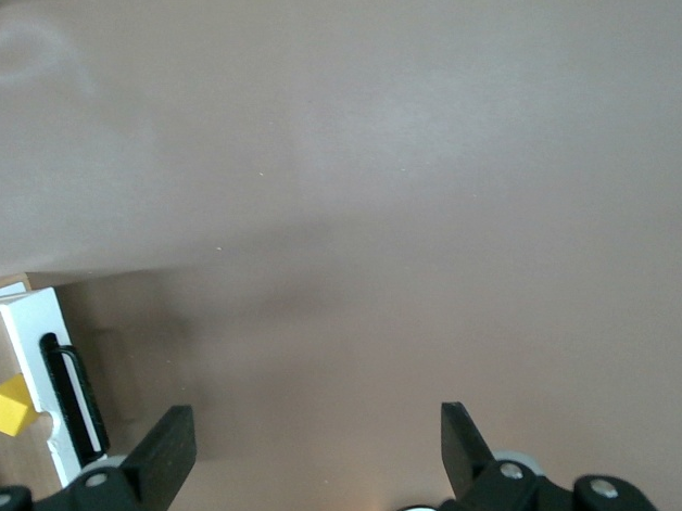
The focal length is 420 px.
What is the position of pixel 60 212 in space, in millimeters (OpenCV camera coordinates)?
(-450, -70, 673)

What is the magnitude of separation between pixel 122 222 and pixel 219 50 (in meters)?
0.308

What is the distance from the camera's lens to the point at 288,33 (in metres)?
0.604

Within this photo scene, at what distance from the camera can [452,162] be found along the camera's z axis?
628 millimetres

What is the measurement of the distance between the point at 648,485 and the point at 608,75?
0.688m

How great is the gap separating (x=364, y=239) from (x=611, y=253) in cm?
38.5

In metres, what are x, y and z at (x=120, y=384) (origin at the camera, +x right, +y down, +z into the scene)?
(-0.385, 0.225, 0.729)

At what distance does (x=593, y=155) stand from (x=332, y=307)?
1.501ft

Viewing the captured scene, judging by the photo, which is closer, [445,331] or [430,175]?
[430,175]

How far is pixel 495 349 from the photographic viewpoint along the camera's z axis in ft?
2.238

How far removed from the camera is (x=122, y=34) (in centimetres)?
61.5

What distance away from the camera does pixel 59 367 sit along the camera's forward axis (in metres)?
0.550

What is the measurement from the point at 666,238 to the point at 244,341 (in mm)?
685

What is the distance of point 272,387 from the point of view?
71.6 centimetres

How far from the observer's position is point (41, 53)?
0.627 meters

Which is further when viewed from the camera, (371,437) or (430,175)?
(371,437)

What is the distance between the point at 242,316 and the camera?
0.693 meters

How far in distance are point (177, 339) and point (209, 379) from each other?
0.087 m

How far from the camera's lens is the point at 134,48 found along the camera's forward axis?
0.619 meters

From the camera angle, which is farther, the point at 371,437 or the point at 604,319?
the point at 371,437

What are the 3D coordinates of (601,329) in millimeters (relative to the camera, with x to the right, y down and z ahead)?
(419, 119, 667)
